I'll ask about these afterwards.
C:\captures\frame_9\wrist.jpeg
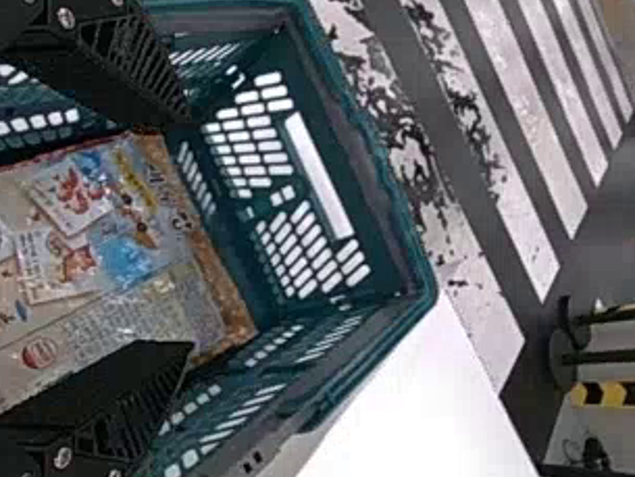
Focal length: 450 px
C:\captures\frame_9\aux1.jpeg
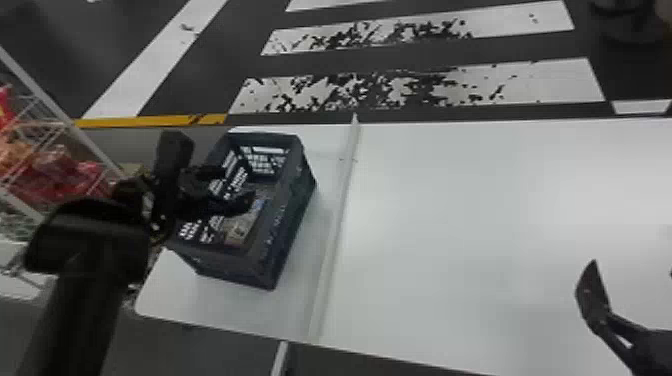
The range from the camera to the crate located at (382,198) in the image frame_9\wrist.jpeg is twenty-seven centimetres.
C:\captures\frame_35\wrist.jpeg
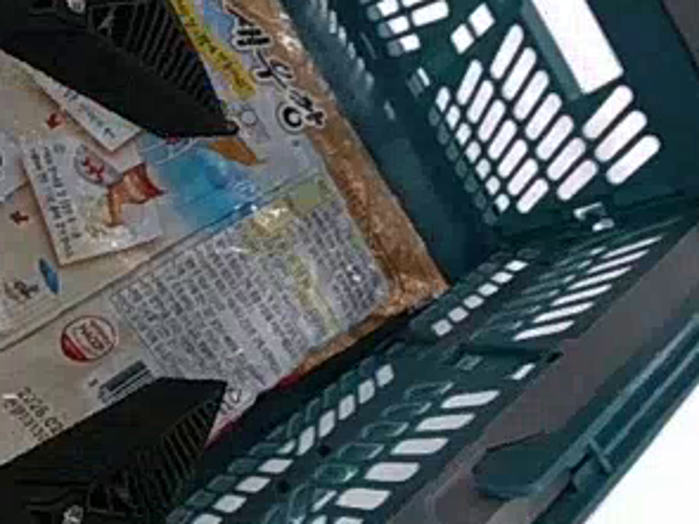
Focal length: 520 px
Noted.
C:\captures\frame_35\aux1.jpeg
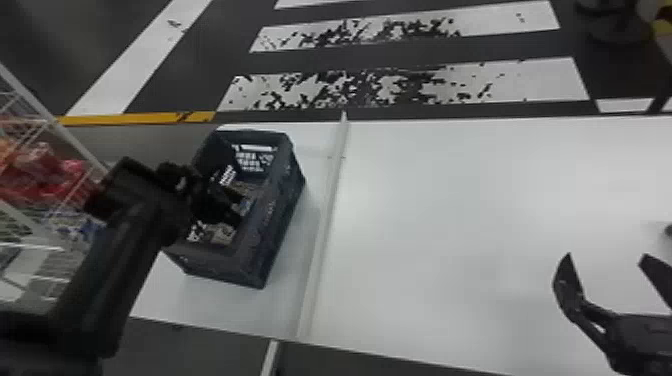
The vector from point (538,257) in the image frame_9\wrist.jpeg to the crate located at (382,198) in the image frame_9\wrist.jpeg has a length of two hundred fifty centimetres.
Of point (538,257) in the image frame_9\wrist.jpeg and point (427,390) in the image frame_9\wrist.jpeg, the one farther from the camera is point (538,257) in the image frame_9\wrist.jpeg.
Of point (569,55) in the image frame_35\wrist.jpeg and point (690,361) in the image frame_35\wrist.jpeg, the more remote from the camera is point (569,55) in the image frame_35\wrist.jpeg.
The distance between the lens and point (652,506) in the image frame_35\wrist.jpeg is twenty-nine centimetres.
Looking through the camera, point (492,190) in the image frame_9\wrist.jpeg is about two hundred twenty-eight centimetres away.
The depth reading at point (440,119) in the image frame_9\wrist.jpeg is two hundred ten centimetres.
